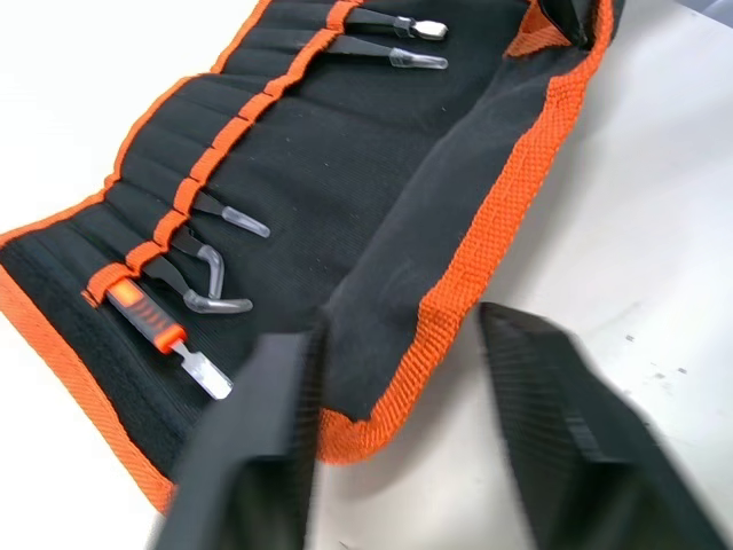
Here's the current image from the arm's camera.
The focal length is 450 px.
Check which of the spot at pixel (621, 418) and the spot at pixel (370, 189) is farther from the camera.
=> The spot at pixel (370, 189)
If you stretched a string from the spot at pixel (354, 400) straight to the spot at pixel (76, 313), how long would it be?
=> Roughly 0.118 m
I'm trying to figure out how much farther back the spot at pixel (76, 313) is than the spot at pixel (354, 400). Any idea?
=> Roughly 0.060 m
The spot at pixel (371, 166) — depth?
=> Roughly 0.151 m
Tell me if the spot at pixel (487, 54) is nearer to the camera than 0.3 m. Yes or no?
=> Yes
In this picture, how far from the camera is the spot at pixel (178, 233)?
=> Roughly 0.170 m
